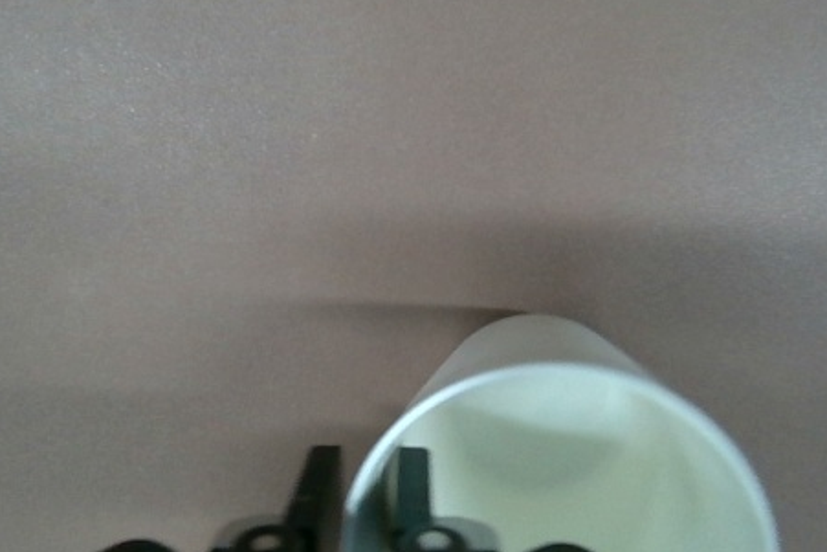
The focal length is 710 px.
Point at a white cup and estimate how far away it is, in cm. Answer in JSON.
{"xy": [554, 441], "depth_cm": 19.8}
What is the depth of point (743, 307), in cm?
20.9
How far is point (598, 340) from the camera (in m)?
0.181
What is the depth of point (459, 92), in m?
0.201
